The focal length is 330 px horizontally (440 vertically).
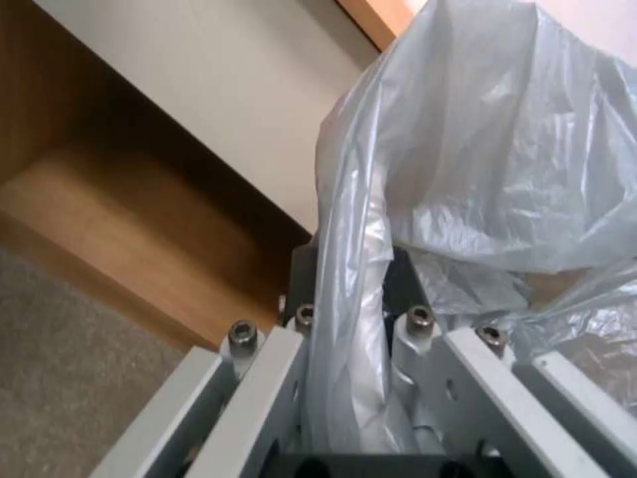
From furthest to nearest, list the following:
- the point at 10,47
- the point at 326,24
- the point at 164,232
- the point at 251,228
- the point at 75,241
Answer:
the point at 251,228, the point at 164,232, the point at 75,241, the point at 10,47, the point at 326,24

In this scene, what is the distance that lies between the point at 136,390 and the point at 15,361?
0.413 ft

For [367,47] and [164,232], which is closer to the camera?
[367,47]

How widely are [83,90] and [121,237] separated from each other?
167 mm

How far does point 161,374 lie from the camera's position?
1.446ft

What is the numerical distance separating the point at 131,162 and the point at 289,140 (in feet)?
1.11

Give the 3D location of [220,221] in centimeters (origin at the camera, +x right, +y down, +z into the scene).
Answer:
(-17.1, -2.1, 55.5)

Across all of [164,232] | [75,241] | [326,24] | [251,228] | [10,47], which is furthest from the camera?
[251,228]

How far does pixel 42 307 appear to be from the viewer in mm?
396

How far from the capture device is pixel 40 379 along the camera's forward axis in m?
0.36

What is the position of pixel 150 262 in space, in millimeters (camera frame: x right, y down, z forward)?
(-231, 25, 440)

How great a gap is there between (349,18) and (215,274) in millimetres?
353

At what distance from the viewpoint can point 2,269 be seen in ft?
1.28

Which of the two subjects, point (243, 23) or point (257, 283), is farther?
point (257, 283)

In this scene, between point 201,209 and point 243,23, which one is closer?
point 243,23

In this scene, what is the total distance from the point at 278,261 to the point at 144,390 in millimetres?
260

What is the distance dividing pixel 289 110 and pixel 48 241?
12.78 inches

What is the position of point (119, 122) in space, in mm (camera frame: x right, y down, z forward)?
(-329, -141, 525)

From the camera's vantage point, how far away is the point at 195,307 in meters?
0.45

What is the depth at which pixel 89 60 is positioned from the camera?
428mm

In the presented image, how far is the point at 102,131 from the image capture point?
0.49 m

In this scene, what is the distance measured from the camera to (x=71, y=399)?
0.37 metres

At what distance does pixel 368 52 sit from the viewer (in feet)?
0.83
